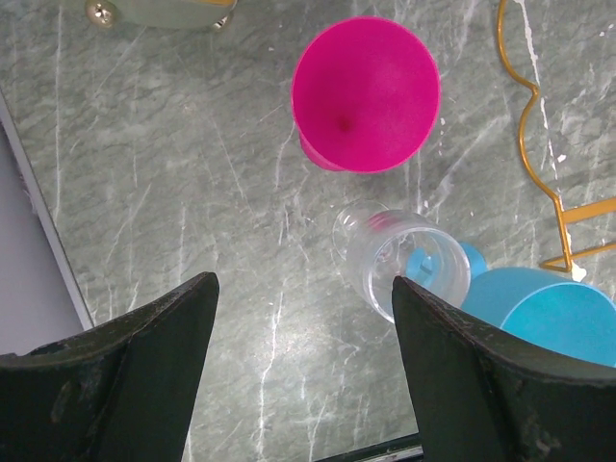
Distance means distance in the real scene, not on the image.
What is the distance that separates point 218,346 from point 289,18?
33.6 cm

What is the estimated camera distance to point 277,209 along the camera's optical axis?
0.380 meters

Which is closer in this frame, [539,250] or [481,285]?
[481,285]

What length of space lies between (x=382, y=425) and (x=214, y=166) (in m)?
0.335

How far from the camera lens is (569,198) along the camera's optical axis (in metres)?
0.385

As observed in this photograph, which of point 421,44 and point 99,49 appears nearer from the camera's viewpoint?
point 421,44

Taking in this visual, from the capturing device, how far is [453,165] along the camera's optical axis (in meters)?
0.377

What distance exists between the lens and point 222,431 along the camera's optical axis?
41.6 centimetres

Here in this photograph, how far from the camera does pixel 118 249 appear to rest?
383mm

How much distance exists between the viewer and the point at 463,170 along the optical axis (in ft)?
1.241

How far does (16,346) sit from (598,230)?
0.583m

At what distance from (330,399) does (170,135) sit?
324 millimetres

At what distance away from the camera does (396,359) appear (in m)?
0.407

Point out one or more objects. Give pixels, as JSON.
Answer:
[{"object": "pink glass", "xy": [366, 90]}, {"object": "clear glass", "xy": [399, 260]}, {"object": "blue glass", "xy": [539, 318]}]

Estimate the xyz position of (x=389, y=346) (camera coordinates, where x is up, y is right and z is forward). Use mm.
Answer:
(-121, 88, 404)

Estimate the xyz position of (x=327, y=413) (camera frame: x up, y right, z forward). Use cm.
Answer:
(-19.9, 2.3, 41.5)

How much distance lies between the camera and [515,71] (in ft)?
1.188
